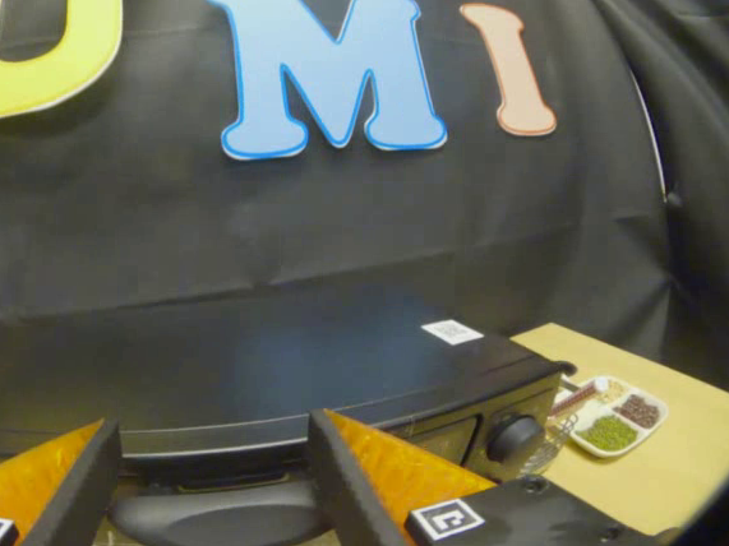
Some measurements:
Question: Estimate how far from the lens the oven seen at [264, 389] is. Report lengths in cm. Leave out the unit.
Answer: 22

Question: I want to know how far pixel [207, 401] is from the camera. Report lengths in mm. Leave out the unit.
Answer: 199

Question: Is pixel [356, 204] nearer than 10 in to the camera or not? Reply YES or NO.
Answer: NO

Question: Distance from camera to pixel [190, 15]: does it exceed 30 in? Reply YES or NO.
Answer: NO

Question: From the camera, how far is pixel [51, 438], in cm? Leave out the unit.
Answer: 14

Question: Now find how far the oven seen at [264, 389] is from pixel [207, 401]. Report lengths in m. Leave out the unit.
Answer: 0.03

